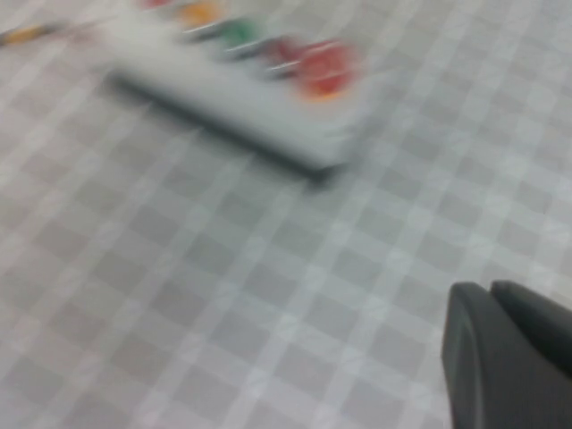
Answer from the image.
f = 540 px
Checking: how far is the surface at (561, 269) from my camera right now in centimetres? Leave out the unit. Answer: 39.3
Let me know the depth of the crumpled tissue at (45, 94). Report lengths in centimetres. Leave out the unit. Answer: not in this picture
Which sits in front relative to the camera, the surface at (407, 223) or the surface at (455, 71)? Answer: surface at (407, 223)
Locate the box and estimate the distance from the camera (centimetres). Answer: (242, 88), 36.7 cm
